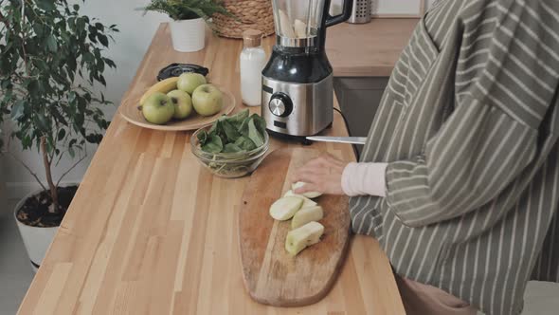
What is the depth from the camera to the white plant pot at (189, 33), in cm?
201.8
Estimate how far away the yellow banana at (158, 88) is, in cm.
154.2
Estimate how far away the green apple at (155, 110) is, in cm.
144.1
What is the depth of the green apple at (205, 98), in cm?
148.7
